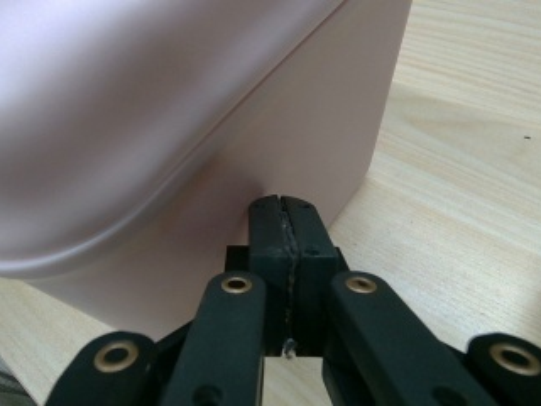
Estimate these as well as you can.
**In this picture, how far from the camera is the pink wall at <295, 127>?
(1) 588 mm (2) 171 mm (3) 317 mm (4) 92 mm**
(4)

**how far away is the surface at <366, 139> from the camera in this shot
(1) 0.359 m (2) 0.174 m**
(2)

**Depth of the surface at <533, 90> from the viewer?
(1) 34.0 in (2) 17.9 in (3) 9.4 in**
(3)

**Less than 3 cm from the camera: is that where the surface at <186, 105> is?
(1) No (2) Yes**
(1)

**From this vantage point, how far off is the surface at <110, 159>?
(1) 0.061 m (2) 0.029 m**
(1)

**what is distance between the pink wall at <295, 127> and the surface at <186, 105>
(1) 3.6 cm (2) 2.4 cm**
(1)

